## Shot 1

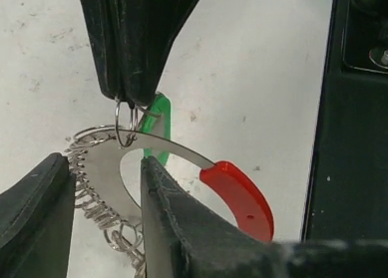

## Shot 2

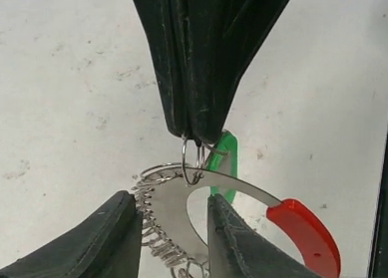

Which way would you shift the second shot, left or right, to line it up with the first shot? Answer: left
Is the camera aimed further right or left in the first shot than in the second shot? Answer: right
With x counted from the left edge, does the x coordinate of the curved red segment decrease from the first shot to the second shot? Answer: no
